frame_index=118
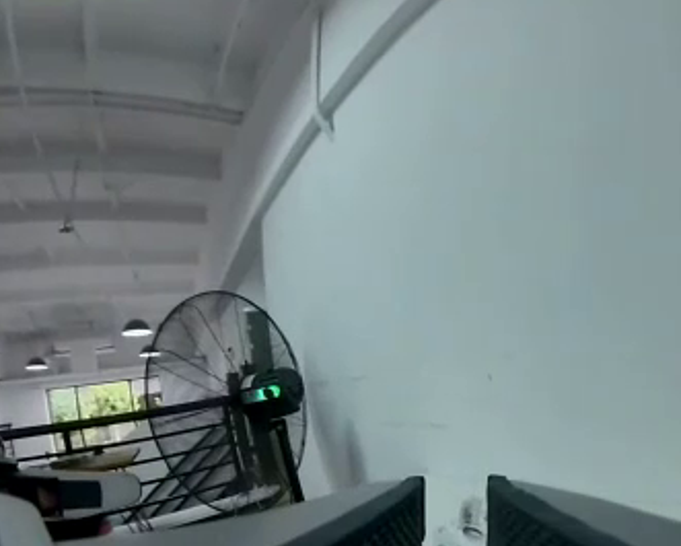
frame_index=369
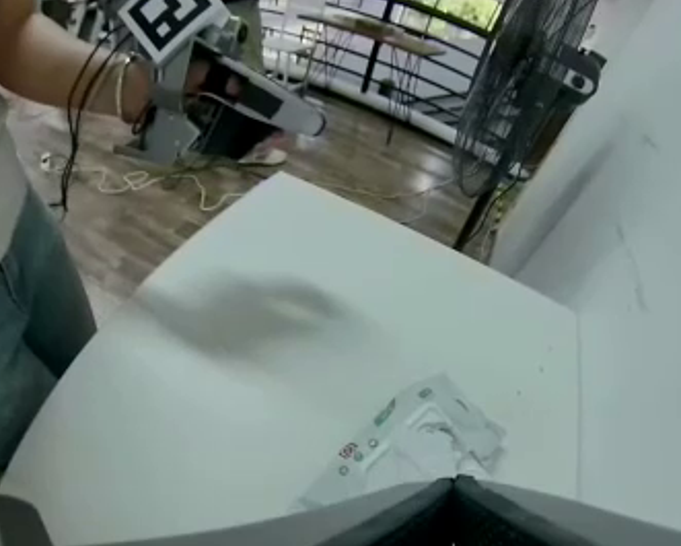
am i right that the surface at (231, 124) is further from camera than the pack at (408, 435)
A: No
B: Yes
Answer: B: Yes
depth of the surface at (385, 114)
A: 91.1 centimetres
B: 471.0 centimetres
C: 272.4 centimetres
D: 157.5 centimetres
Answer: C: 272.4 centimetres
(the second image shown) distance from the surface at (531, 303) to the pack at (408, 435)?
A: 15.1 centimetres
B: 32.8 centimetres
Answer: B: 32.8 centimetres
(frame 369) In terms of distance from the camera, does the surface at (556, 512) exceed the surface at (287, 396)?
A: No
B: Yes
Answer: A: No
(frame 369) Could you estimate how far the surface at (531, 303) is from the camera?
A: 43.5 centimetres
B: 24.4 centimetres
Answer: A: 43.5 centimetres
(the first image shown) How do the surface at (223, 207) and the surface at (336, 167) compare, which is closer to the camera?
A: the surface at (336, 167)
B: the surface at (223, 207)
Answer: A: the surface at (336, 167)
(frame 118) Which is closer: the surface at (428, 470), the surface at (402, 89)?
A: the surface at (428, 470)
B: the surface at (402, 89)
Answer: A: the surface at (428, 470)
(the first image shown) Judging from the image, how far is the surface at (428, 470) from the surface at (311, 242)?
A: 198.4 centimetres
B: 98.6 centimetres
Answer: B: 98.6 centimetres
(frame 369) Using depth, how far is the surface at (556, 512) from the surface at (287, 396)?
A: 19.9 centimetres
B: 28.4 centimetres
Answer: B: 28.4 centimetres
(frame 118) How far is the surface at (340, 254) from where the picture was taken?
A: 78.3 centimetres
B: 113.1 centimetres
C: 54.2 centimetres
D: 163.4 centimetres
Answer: B: 113.1 centimetres
